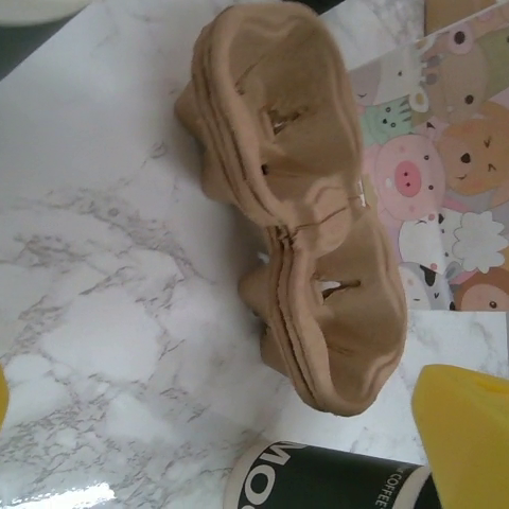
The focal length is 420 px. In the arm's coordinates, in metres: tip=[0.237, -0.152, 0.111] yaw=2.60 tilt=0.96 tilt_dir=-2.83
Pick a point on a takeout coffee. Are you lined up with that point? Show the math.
Takeout coffee: at (335, 483)
Spot straight below the gripper: (41, 349)
Error right in the image ≈ 0.114 m
Error up in the image ≈ -0.061 m
Image right, in the arm's axes = (cos(yaw), sin(yaw)) = (cos(2.60), sin(2.60)) = (-0.857, 0.516)
Image up, in the arm's axes = (-sin(yaw), cos(yaw)) = (-0.516, -0.857)
Move = error right × image right + error up × image up = 0.114 × (-0.857, 0.516) + (-0.061) × (-0.516, -0.857) = (-0.066, 0.111) m
New position = tip + move = (0.237, -0.152) + (-0.066, 0.111) = (0.171, -0.041) m
Length of the move = √((-0.066)² + 0.111²) = 0.129 m
Lined up (within 0.02 m)? 0.129 ≥ 0.02, so no
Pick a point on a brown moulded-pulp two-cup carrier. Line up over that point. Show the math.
Brown moulded-pulp two-cup carrier: at (293, 203)
Spot straight below the gripper: (41, 349)
Error right in the image ≈ 0.100 m
Error up in the image ≈ 0.071 m
Image right, in the arm's axes = (cos(yaw), sin(yaw)) = (cos(2.60), sin(2.60)) = (-0.857, 0.516)
Image up, in the arm's axes = (-sin(yaw), cos(yaw)) = (-0.516, -0.857)
Move = error right × image right + error up × image up = 0.100 × (-0.857, 0.516) + 0.071 × (-0.516, -0.857) = (-0.122, -0.009) m
New position = tip + move = (0.237, -0.152) + (-0.122, -0.009) = (0.115, -0.161) m
Length of the move = √((-0.122)² + (-0.009)²) = 0.122 m
Lined up before moving (within 0.02 m)? 0.122 ≥ 0.02, so no
